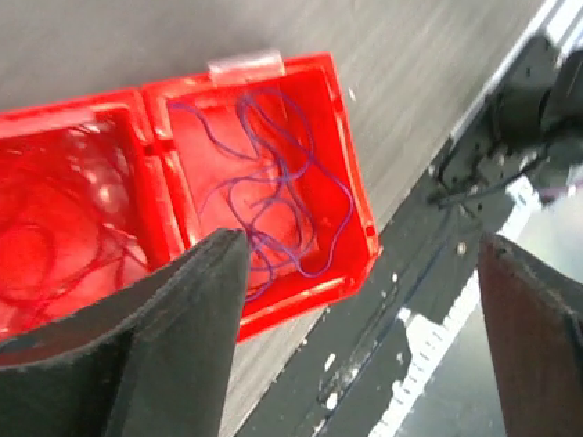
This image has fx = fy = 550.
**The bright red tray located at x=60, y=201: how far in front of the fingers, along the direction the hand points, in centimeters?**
The bright red tray located at x=60, y=201: 12.6 centimeters.

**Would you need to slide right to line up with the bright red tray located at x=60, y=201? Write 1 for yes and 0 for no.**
0

